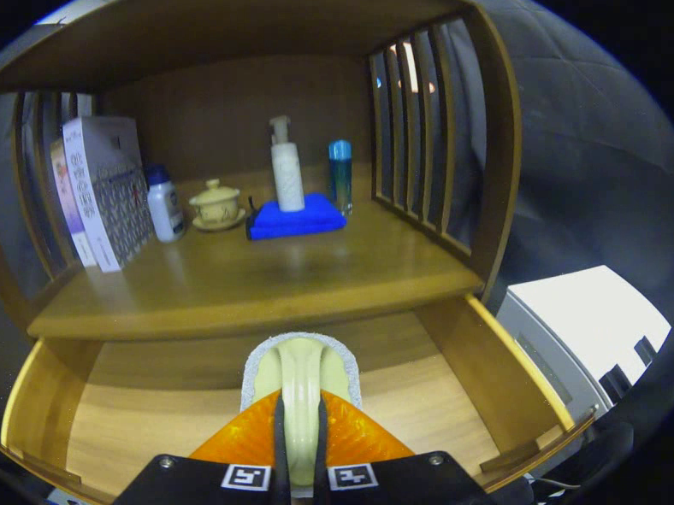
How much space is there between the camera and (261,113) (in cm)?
42.5

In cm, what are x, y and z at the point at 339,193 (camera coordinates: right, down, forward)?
(0.5, -10.9, 44.4)

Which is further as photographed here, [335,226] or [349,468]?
[335,226]

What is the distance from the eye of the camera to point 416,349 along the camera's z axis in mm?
312

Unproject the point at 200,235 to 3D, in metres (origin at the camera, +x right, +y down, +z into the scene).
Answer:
(-0.206, -0.034, 0.392)

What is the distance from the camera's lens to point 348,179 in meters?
0.432

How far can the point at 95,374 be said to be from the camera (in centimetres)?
22.9

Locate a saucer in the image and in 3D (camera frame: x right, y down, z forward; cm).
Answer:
[219,226], at (-17.3, -4.7, 39.0)

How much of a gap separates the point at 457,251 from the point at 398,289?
0.348 ft

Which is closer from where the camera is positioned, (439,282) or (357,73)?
(439,282)

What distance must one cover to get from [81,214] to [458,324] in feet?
1.554

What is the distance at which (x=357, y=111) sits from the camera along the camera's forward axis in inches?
18.14

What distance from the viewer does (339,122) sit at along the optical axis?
1.529 ft

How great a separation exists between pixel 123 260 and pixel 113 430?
0.258 metres

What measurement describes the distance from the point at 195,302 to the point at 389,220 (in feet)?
1.007

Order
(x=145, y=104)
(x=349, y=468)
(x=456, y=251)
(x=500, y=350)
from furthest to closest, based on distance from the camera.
(x=145, y=104) > (x=456, y=251) > (x=500, y=350) > (x=349, y=468)

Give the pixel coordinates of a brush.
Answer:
(302, 377)

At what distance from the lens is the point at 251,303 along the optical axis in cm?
23.5

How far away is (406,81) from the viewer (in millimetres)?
324
